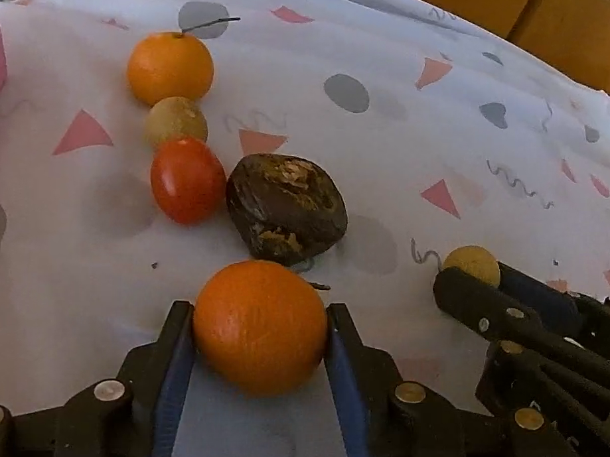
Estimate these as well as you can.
### how wide would u say the red tomato is
I need it in centimetres.
2.6

### Please compute the straight-line distance between the dark wrinkled fruit located at (287, 209) and the red tomato located at (188, 179). I need it in centimetres.
3.5

